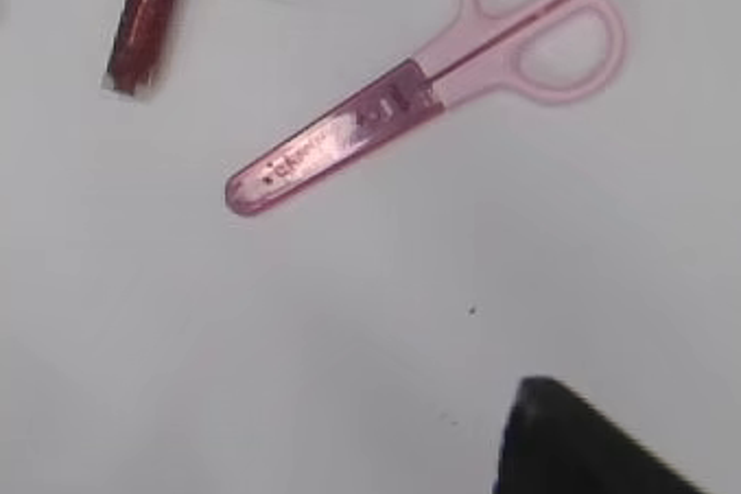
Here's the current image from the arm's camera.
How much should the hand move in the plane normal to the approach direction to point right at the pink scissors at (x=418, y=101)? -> Right by 6.2 cm, down by 3.2 cm.
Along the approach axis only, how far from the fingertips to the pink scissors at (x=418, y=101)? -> 19.2 cm.
